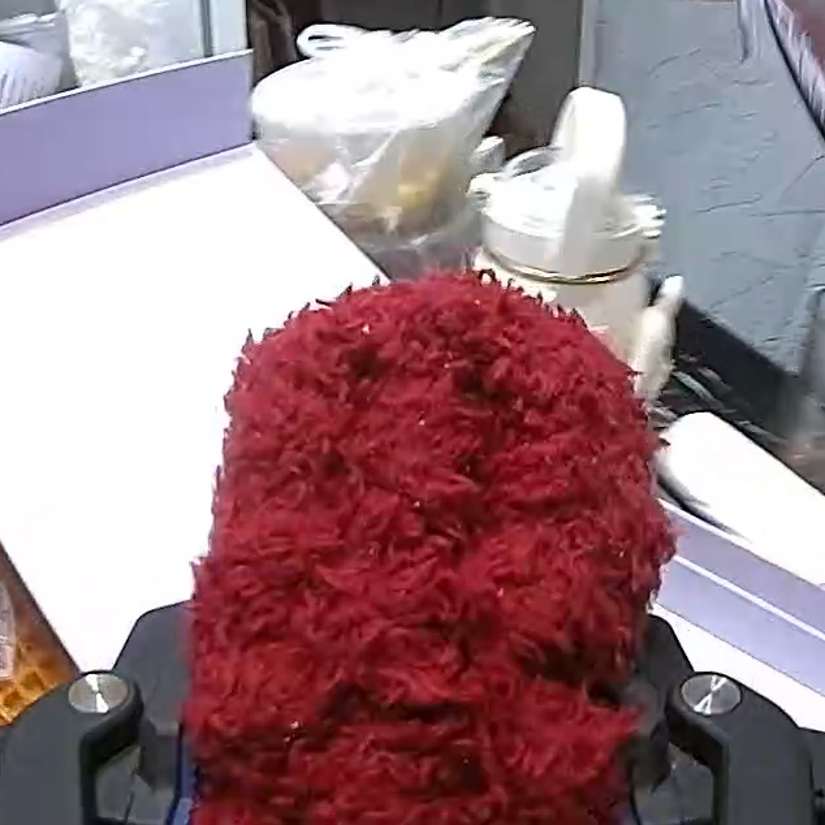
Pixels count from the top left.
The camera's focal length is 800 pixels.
Input: Scanning the image like a line of Arabic text, which would you come to first, the white teapot located at x=579, y=234 or the fluffy dark red yarn ball located at x=426, y=626?
Output: The white teapot.
Input: After swapping the fluffy dark red yarn ball located at x=426, y=626 with the white teapot located at x=579, y=234, is the fluffy dark red yarn ball located at x=426, y=626 on the left or right side of the white teapot located at x=579, y=234, as seen by the camera?
Output: Right.
Input: For a time-of-flight sensor at the lens, would the fluffy dark red yarn ball located at x=426, y=626 or the white teapot located at x=579, y=234 return its echo later? Answer the fluffy dark red yarn ball located at x=426, y=626 or the white teapot located at x=579, y=234.
Output: The white teapot.
